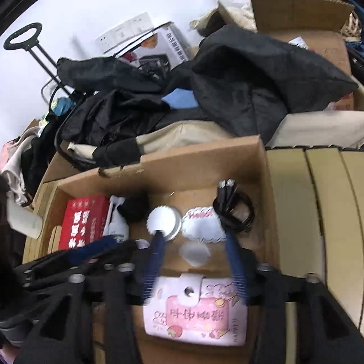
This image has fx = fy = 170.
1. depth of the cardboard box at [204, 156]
Maybe 15.5 cm.
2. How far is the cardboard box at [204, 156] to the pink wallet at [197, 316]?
Just about 14.7 cm.
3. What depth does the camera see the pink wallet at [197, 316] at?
11.9 cm or so.
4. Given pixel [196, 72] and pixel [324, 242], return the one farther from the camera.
Pixel [196, 72] is further away.
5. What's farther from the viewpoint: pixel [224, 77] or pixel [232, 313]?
It's pixel [224, 77].
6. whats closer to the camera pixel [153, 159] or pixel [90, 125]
Pixel [153, 159] is closer.
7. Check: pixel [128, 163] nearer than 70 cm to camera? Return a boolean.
True
